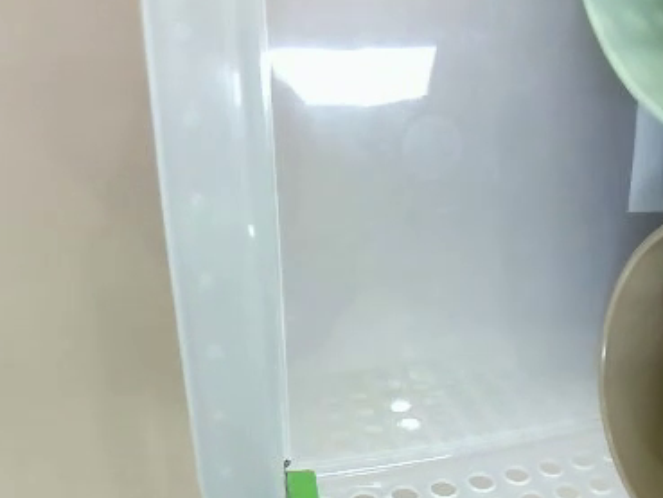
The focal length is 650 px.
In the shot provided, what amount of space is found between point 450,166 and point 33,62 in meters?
0.136

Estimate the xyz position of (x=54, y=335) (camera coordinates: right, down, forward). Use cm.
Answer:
(-10.0, 3.0, 22.0)

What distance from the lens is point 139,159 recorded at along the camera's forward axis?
0.201 m

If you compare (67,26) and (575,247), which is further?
(575,247)

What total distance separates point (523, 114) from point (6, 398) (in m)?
0.215

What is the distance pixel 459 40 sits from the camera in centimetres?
18.7

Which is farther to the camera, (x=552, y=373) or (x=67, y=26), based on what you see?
(x=552, y=373)

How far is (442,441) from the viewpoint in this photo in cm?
22.6

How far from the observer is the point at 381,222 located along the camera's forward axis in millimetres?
206

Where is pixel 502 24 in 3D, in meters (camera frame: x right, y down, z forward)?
(0.053, -0.069, 0.186)

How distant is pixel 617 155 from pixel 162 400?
0.182 meters

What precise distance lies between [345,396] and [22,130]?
0.143 metres

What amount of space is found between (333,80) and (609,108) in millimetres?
90

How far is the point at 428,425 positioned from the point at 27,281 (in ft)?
0.501

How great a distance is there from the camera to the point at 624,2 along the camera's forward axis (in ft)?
0.522

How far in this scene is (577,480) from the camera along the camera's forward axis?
201mm

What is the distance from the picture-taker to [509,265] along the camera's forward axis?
211 mm

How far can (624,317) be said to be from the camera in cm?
18.1

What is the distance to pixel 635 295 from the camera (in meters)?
0.180

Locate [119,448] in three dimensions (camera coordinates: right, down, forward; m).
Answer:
(-0.082, 0.077, 0.236)
